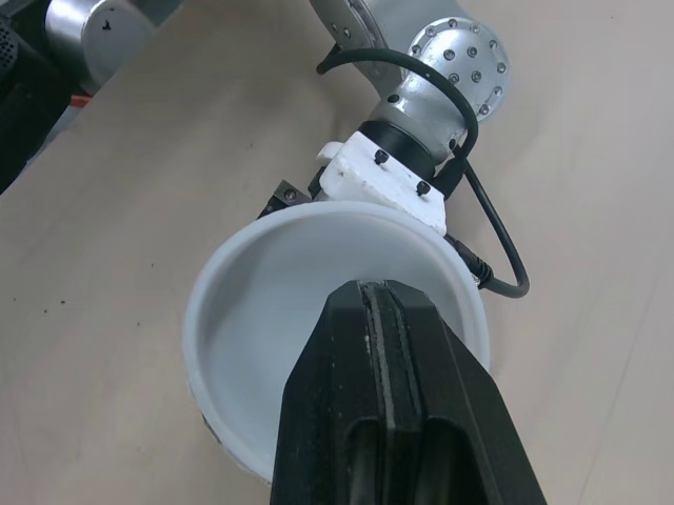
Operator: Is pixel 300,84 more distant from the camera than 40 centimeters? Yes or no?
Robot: no
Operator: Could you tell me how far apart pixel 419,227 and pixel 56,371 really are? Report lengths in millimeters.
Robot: Close to 215 millimeters.
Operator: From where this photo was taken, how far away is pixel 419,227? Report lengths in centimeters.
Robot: Depth: 9 centimeters.
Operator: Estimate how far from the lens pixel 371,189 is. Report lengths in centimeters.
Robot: It's roughly 15 centimeters from the lens.
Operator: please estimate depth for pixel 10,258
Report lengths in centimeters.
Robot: 21 centimeters or so.
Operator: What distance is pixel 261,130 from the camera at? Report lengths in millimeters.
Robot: 258 millimeters.
